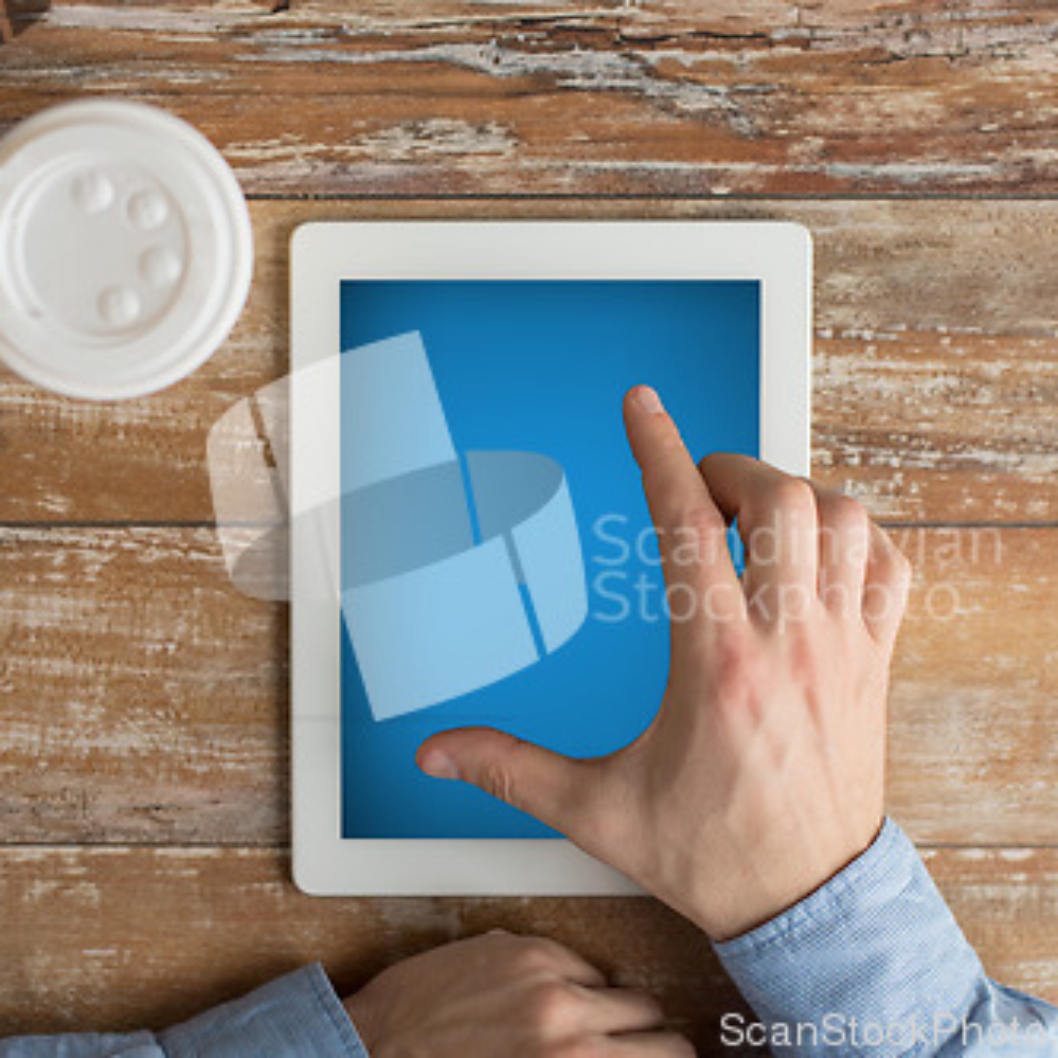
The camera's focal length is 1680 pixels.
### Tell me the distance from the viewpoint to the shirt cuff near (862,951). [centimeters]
about 54.5 centimeters

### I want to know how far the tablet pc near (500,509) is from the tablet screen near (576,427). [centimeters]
about 3.9 centimeters

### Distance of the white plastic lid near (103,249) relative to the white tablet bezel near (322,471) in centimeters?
about 10.5 centimeters

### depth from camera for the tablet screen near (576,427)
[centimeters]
about 58.8 centimeters

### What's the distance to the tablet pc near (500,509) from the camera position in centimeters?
about 58.9 centimeters

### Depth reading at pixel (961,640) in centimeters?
about 59.9 centimeters

